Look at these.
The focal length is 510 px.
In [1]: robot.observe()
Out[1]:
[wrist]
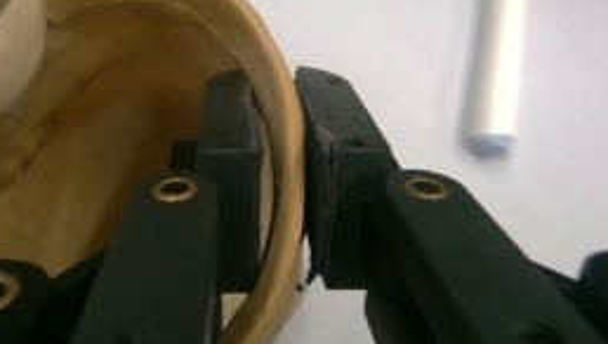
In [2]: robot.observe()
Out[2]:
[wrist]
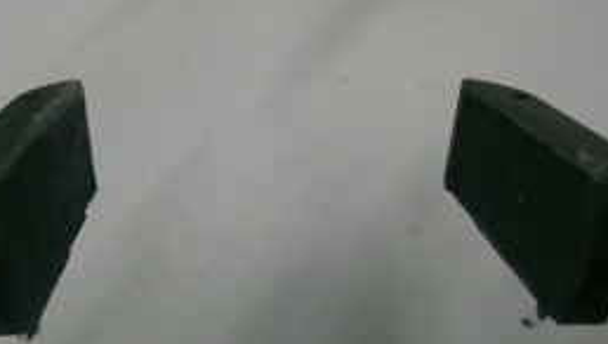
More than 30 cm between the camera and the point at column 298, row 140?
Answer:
no
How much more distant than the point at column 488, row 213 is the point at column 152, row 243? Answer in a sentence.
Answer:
It's 4.6 cm farther away.
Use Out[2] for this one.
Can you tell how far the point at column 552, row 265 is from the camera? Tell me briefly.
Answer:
Around 8.5 cm.
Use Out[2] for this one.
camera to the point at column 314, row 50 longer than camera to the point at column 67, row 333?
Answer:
yes
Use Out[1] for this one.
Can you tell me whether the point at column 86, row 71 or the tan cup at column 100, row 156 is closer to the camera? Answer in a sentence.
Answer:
The nearer one is the point at column 86, row 71.
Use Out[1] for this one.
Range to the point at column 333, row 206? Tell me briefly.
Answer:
Close to 7.8 cm.
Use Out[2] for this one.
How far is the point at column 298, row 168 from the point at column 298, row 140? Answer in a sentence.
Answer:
It's about 1.0 cm.
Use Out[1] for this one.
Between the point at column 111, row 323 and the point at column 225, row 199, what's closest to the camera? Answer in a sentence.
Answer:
It's the point at column 111, row 323.
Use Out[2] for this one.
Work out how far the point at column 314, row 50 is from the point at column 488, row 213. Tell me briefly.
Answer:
Approximately 9.5 cm.
